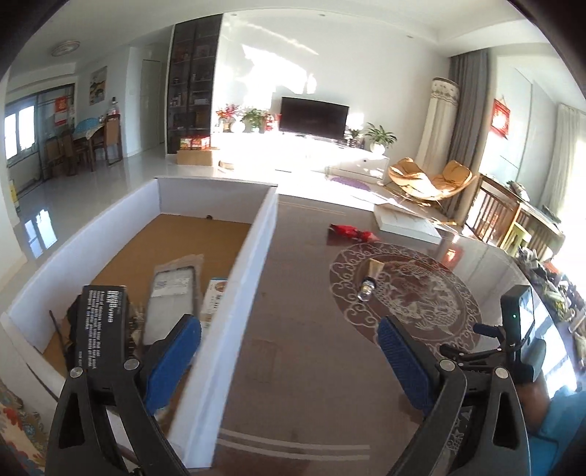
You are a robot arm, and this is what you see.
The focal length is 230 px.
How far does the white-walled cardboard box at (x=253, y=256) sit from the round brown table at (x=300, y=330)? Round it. 12 centimeters
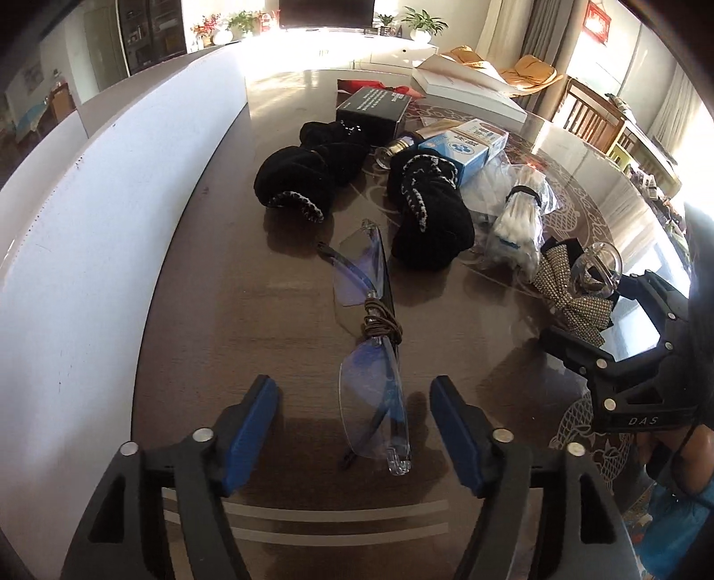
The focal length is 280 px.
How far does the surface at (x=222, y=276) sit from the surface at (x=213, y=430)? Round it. 10 centimeters
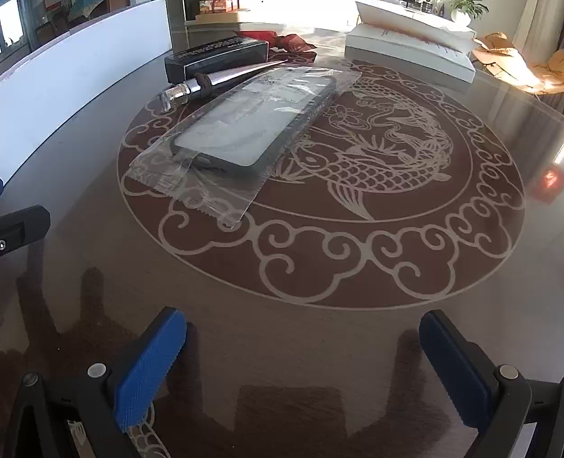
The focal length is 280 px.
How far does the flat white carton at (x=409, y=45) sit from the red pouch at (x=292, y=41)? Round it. 18 centimeters
